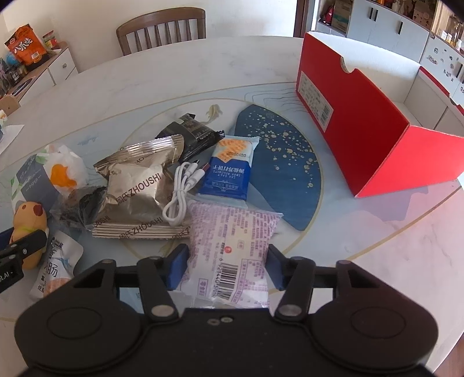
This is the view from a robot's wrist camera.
If you stuck a marker halfway between the white pouch and the pink-and-white snack packet @ (232, 241), which side of the marker would the pink-and-white snack packet @ (232, 241) be on, left or right?
right

If pixels are streamed from the bottom row upward, does the blue cracker packet @ (230, 171) arrive after the pink-and-white snack packet @ (232, 241)?
yes

Which way, right or left in the camera's view, would the white pouch move if kicked on the side turned away from the pink-and-white snack packet @ (232, 241)?
right

In OpenGL-style texture coordinates with v = 0 at the bottom of the image, which has the greater v, the white pouch or the black packet @ (193, 133)?
the black packet

Of right or left, which half of the picture lacks the part of the gold snack bag @ (136, 186)?
right

